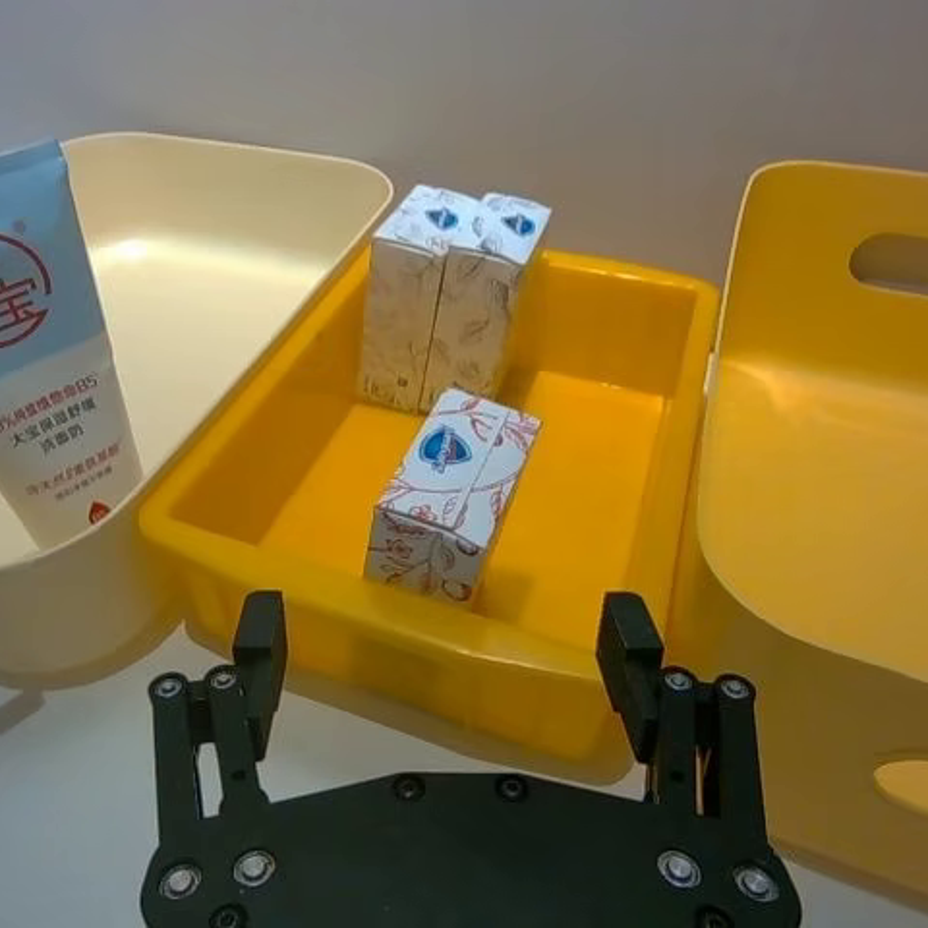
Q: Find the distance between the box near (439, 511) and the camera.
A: About 22.0 cm from the camera.
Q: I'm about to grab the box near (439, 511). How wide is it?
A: Maybe 3.4 cm.
